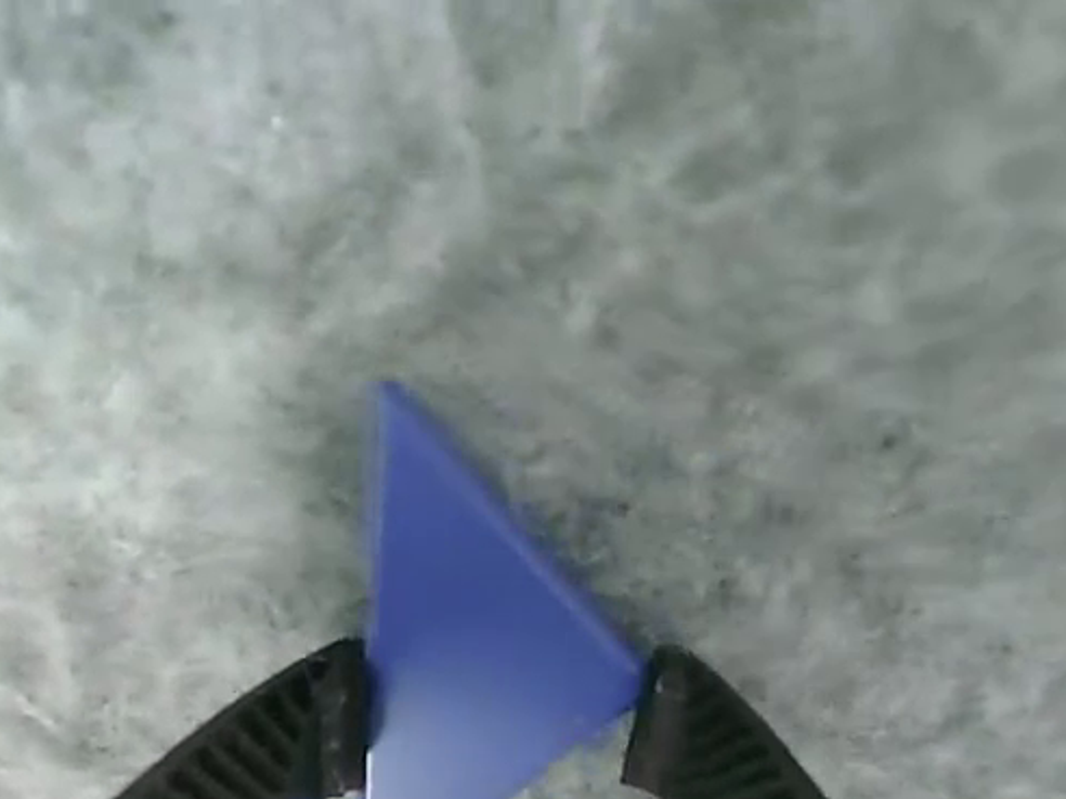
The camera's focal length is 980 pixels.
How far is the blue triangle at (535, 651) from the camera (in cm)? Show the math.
Real size ≈ 3.2 cm
Opposite edges: (366, 644), (637, 656)
Size in pixels = √((637 − 366)² + (656 − 644)²) = 271 px
Distance = focal length × real size ÷ size in pixels = 980 × 3.2 ÷ 271 = 11.6 cm
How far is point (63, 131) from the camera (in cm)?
11.0
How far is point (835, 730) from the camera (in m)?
0.122
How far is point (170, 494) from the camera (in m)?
0.122
